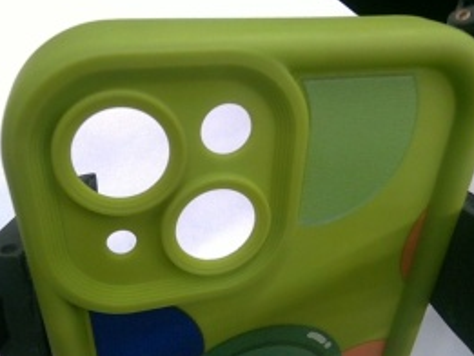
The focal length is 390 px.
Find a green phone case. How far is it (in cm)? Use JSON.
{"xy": [267, 322], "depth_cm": 7.6}
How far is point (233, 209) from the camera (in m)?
0.254
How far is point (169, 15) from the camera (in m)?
0.346
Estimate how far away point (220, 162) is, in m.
0.059
